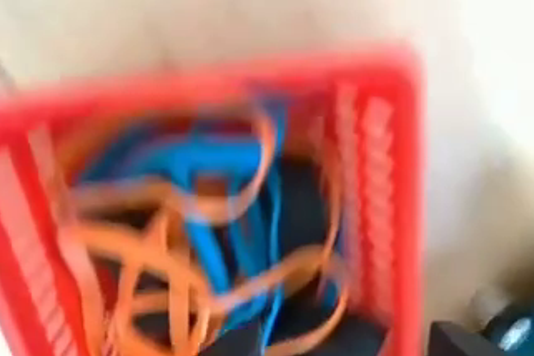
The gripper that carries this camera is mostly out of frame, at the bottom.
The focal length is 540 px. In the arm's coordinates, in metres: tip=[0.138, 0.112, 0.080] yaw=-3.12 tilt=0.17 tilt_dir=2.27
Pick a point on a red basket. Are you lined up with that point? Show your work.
Red basket: pixel (380, 257)
Going straight down, the gripper lands at: (310, 202)
Offset right in the picture ≈ 0.020 m
Offset up in the picture ≈ -0.011 m
Picture right, in the arm's axes = (cos(yaw), sin(yaw)) = (cos(-3.12), sin(-3.12)) = (-1.000, -0.022)
Picture up, in the arm's axes = (-sin(yaw), cos(yaw)) = (0.022, -1.000)
Move = offset right × picture right + offset up × picture up = 0.020 × (-1.000, -0.022) + (-0.011) × (0.022, -1.000) = (-0.020, 0.011) m
Goal = tip + move = (0.138, 0.112) + (-0.020, 0.011) = (0.118, 0.123) m
Length of the move = √((-0.020)² + 0.011²) = 0.023 m
Lined up (within 0.02 m)? 0.023 ≥ 0.02, so no
